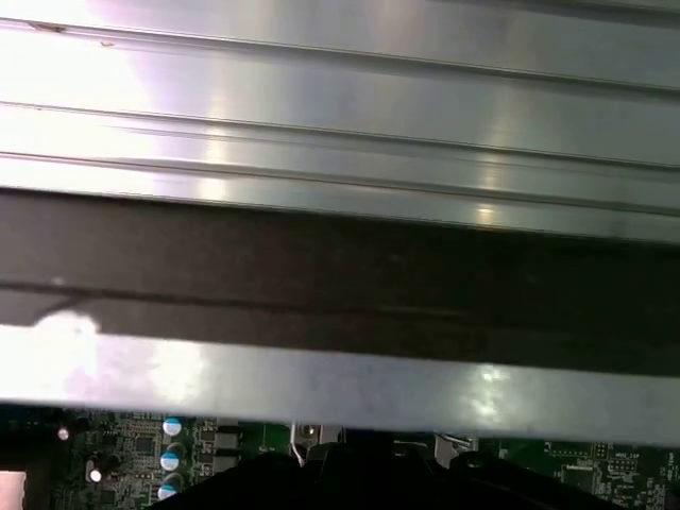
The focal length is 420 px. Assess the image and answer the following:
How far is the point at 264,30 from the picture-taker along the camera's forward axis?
0.666ft

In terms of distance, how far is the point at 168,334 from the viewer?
1.44 inches

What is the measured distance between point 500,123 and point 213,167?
14.5 centimetres

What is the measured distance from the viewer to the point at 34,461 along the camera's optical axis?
16.0cm

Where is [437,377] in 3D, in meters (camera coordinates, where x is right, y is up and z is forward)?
(0.009, -0.011, 0.038)

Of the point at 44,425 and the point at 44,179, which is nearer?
the point at 44,425

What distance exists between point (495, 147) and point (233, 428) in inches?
7.16

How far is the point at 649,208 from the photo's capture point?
0.21 m

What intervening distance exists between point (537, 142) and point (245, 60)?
15.0 cm

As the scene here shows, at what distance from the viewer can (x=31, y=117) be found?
20.1cm

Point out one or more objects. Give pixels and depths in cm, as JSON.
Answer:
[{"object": "case wall", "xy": [340, 384], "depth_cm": 3.8}]

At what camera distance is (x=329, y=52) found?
206mm

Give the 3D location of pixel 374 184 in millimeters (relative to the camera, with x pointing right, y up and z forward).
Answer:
(17, 38, 211)

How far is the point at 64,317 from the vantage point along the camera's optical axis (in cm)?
3.6

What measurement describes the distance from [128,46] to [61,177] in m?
0.07

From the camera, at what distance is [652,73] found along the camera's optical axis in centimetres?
20.7

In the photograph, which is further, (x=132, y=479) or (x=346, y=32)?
(x=346, y=32)

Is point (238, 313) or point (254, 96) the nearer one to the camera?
point (238, 313)
